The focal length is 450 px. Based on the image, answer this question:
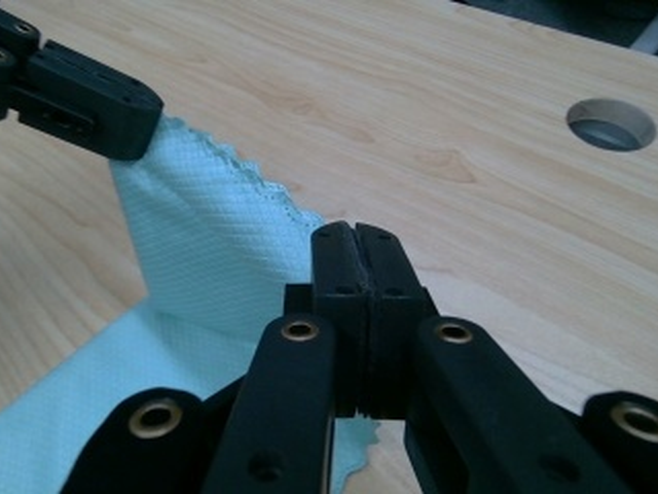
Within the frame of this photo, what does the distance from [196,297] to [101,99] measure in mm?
86

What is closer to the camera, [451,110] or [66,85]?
[66,85]

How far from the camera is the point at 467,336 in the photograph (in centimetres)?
6.6

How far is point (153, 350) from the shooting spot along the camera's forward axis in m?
0.208

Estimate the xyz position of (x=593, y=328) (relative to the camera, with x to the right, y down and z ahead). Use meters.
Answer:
(0.118, 0.036, 0.203)

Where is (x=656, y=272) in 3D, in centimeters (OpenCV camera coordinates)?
(15.7, 1.2, 21.8)

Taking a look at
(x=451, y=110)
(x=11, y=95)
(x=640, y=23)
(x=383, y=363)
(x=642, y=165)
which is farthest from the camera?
(x=640, y=23)

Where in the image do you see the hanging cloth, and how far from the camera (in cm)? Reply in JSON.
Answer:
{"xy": [188, 248], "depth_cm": 17.1}

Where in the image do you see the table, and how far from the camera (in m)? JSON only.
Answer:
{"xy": [611, 124], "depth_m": 0.294}

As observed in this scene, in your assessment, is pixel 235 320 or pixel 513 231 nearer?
pixel 235 320

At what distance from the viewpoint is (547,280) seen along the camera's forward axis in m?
0.218

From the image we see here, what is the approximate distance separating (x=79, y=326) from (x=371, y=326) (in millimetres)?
202

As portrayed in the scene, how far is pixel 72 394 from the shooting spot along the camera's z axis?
19.9 centimetres

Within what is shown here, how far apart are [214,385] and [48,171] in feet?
0.654

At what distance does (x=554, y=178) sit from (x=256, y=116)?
7.56 inches

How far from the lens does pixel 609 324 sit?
20.4 centimetres

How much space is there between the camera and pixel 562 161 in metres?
0.263

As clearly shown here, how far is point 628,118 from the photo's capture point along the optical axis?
11.42 inches

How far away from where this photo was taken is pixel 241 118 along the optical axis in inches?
12.07
